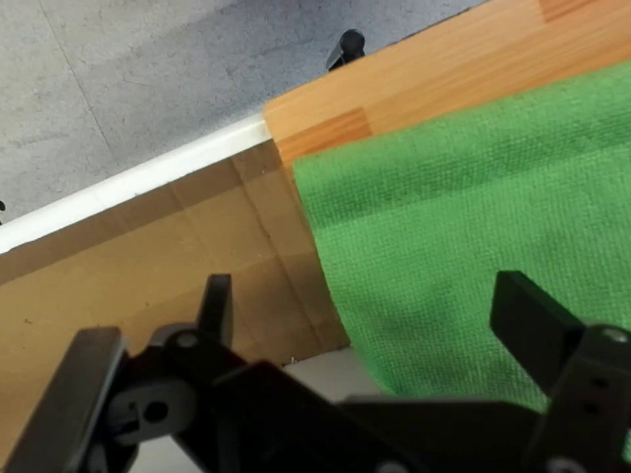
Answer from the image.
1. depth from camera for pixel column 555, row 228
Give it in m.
0.165
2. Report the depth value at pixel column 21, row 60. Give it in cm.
69.2
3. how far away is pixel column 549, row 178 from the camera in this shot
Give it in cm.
16.4
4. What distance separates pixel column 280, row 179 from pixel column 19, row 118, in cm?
63.2
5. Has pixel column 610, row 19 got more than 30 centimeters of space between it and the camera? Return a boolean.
False
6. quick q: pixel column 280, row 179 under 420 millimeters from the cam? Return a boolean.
True
